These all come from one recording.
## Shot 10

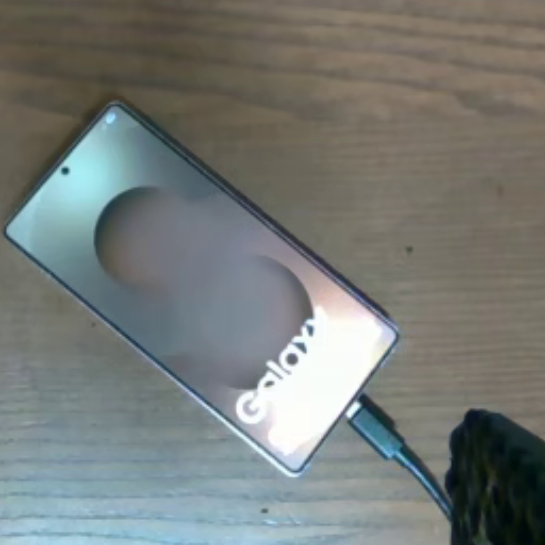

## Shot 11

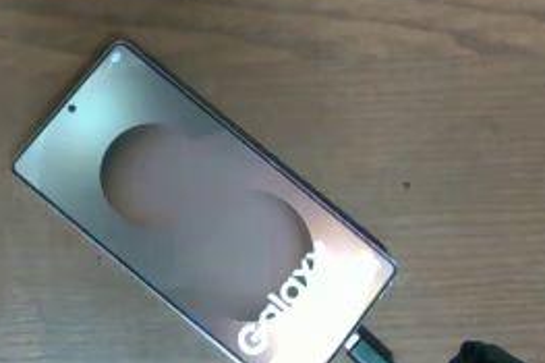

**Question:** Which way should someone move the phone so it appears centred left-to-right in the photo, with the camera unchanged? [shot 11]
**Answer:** Right

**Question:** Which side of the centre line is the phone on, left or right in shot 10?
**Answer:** Left

